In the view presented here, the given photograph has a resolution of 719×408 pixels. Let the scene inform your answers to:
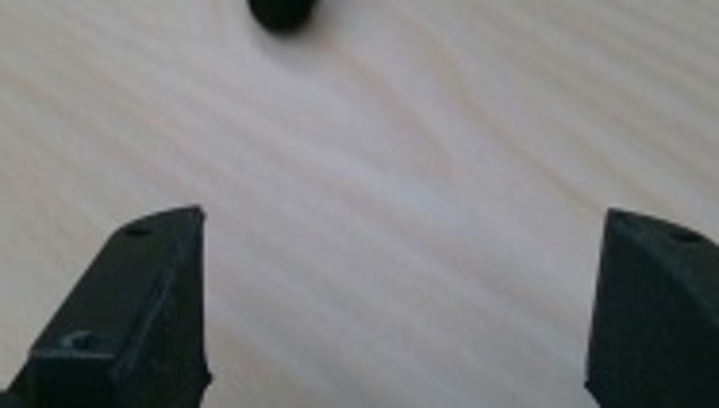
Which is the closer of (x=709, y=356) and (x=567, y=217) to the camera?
(x=709, y=356)

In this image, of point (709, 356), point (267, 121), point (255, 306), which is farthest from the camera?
point (267, 121)

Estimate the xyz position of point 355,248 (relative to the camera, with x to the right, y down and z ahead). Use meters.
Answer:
(-0.001, 0.008, 0.151)

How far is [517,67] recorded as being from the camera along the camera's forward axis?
178 mm

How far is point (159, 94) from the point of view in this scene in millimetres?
168

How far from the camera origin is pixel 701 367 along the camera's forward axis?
0.07 meters

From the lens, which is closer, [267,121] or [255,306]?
[255,306]

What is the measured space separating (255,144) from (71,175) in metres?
0.04

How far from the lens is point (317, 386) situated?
13.6cm

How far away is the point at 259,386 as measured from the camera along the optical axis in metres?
0.14

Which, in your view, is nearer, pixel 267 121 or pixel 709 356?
pixel 709 356

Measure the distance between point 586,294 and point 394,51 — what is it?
2.56 inches

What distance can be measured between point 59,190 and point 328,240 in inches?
2.01

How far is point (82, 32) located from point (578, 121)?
0.10 metres

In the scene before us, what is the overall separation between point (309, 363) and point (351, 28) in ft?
0.25

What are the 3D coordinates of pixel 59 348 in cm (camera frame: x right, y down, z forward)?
(-2.4, 1.2, 6.6)

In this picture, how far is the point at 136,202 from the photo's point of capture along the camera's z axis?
0.15 m

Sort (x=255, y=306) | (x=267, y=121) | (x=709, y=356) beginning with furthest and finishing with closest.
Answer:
(x=267, y=121), (x=255, y=306), (x=709, y=356)

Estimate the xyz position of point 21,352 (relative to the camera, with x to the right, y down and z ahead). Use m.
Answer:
(-0.056, 0.024, 0.135)

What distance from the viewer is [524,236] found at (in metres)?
0.15

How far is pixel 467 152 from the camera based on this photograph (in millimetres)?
165

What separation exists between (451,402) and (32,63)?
0.356 ft

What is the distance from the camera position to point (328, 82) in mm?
173
